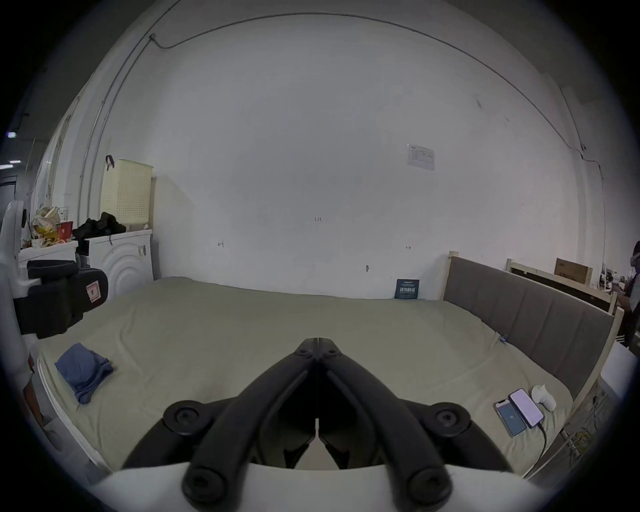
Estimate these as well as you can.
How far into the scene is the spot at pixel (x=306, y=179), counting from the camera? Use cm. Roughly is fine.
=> 110 centimeters
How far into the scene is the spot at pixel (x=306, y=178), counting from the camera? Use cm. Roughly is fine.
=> 110 centimeters
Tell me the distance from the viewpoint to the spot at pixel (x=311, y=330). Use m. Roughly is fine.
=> 0.73 meters
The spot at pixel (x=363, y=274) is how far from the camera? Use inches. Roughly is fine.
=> 47 inches
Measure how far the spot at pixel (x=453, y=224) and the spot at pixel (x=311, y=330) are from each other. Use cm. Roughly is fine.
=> 119 centimeters
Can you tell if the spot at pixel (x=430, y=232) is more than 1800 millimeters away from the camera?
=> No
